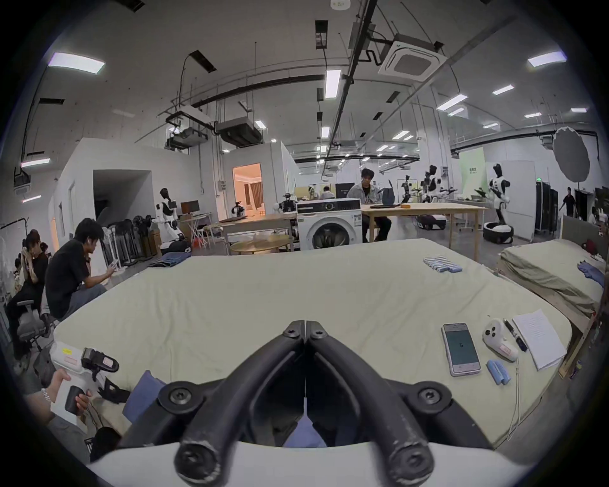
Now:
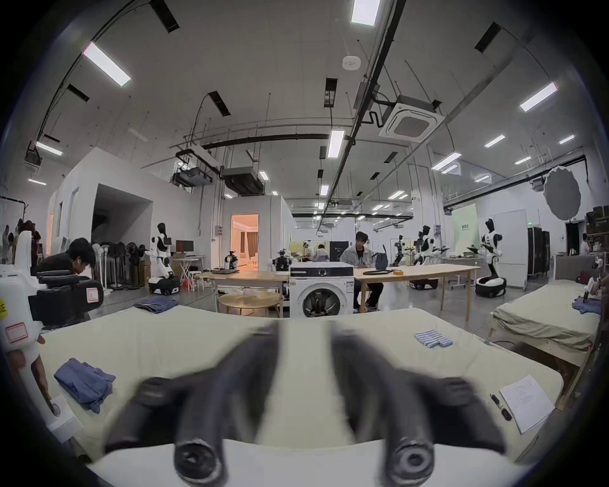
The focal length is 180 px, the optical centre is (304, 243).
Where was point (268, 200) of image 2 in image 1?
[268, 147]
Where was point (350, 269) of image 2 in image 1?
[357, 202]
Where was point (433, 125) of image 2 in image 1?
[435, 64]
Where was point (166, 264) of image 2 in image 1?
[175, 227]
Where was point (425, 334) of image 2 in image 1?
[434, 259]
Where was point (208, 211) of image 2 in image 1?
[208, 169]
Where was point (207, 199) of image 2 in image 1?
[205, 157]
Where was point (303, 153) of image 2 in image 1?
[299, 96]
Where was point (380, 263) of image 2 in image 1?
[387, 199]
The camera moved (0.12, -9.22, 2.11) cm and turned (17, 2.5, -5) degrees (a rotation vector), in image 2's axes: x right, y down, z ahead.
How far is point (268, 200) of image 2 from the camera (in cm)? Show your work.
In image 1: (268, 147)
Lens distortion: too large to triangulate
Depth ≈ 665.5 cm
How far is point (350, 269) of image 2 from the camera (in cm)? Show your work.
In image 1: (357, 202)
Lens distortion: small
Without the rotation = (357, 202) rotated by (-17, -2.5, 5) degrees = (349, 260)
Parallax in y = 260 − 269 = -9 px, too small to triangulate
Depth ≈ 158.8 cm
